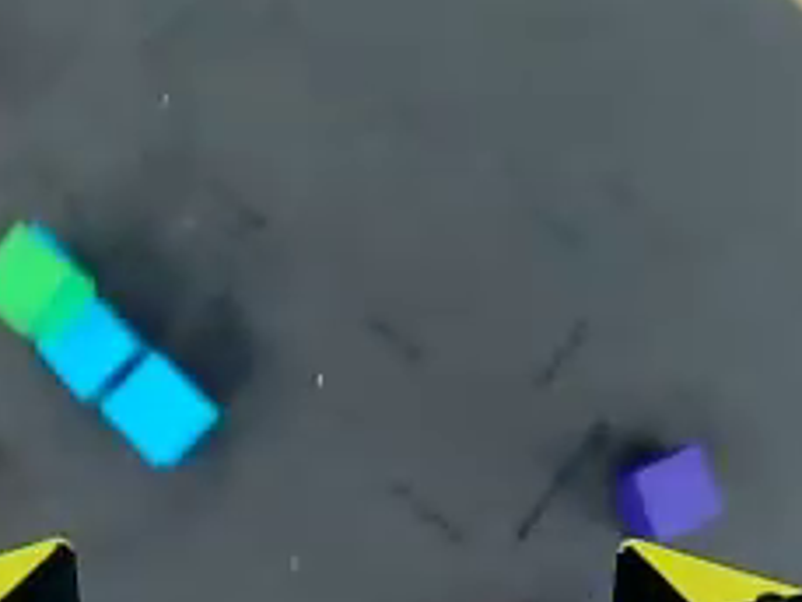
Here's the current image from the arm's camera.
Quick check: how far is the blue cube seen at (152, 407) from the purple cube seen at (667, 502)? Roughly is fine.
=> approximately 19 cm
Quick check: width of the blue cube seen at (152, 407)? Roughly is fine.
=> approximately 4 cm
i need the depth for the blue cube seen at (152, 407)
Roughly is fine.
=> approximately 26 cm
